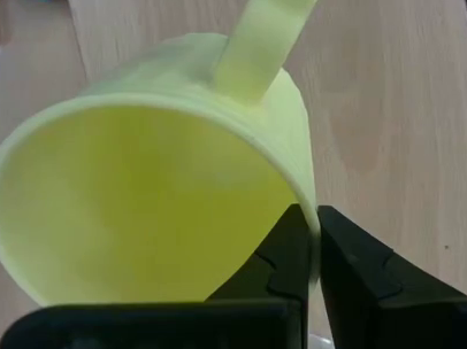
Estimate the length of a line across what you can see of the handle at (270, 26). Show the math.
Physical size ≈ 1.3 cm
Edges: (243, 13), (295, 39)
Apparent size = √((295 − 243)² + (39 − 13)²) = 58 px
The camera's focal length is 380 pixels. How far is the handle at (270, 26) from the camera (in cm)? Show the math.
Depth = focal length × physical size ÷ apparent size = 380 × 1.3 ÷ 58 = 8.5 cm
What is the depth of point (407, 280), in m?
0.065
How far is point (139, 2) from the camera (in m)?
0.190
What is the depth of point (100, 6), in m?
0.190
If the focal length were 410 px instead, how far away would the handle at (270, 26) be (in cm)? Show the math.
Depth = focal length × physical size ÷ apparent size = 410 × 1.3 ÷ 58 = 9.2 cm
